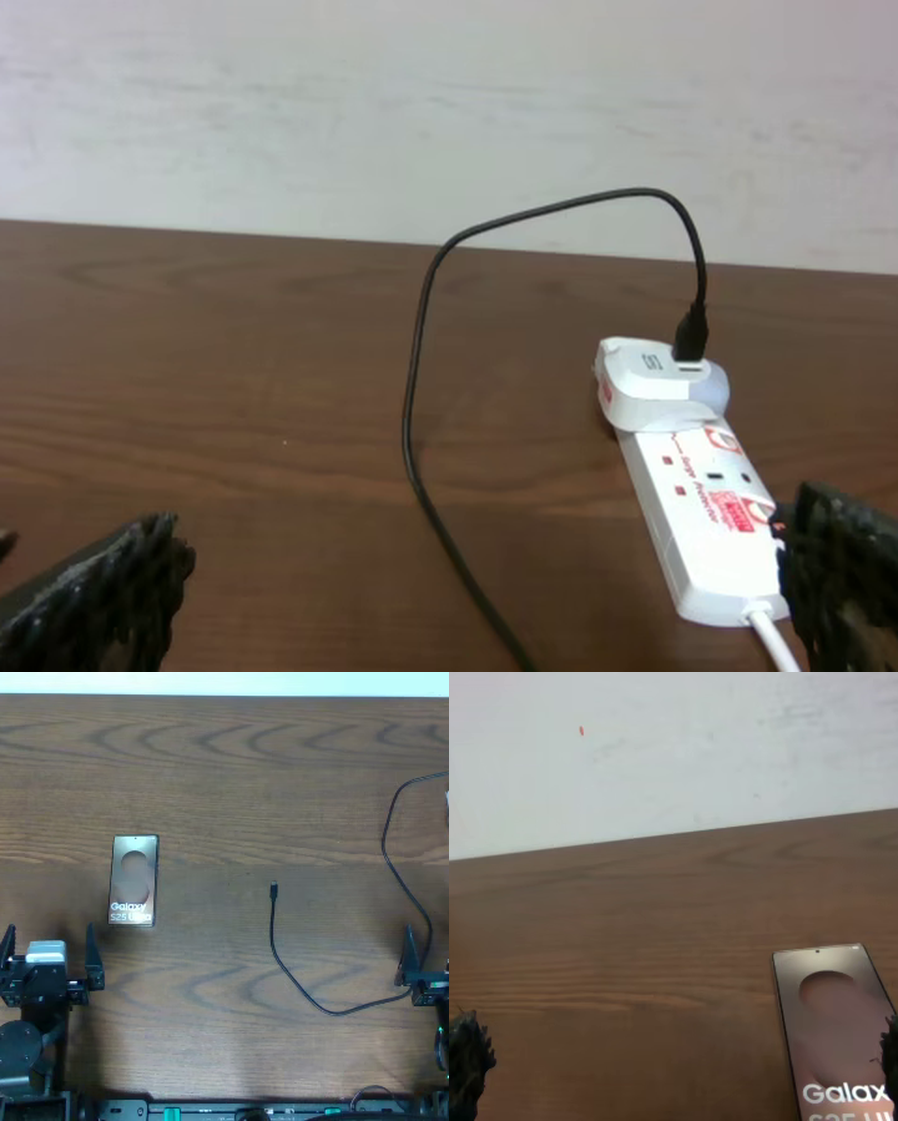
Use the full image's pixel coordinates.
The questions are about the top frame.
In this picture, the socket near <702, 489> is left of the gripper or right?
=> Right
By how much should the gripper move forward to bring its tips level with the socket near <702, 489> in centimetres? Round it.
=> 17 cm
